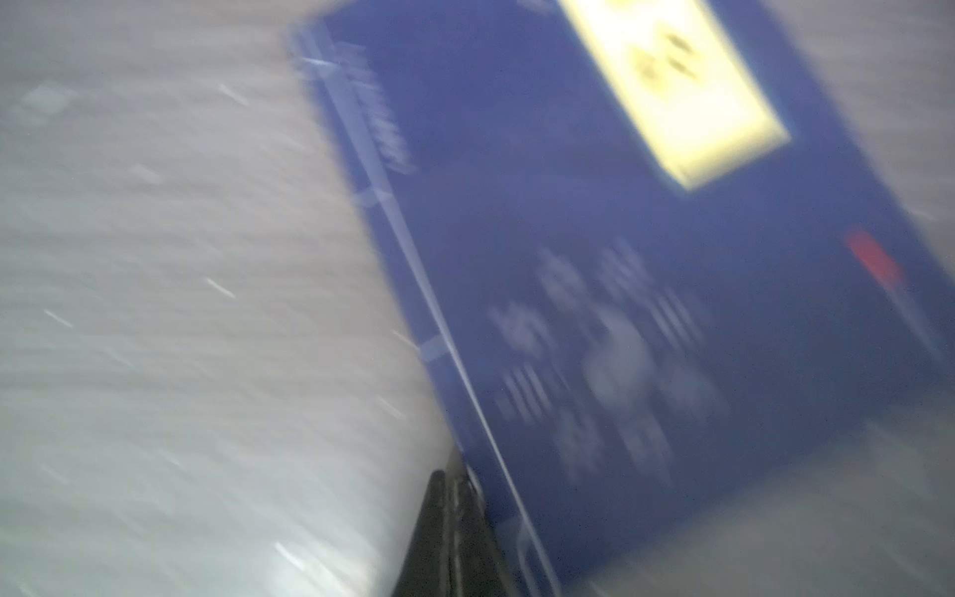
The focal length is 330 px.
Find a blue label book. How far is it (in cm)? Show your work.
Pixel: (674, 291)
Edge pixels: (406, 318), (846, 130)
Apparent size = √((846 − 406)² + (318 − 130)²) = 478 px
True size ≈ 13.8 cm
Depth = focal length × true size ÷ apparent size = 330 × 13.8 ÷ 478 = 9.5 cm
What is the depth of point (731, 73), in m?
0.104
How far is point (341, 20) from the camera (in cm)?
12.6
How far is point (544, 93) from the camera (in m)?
0.104
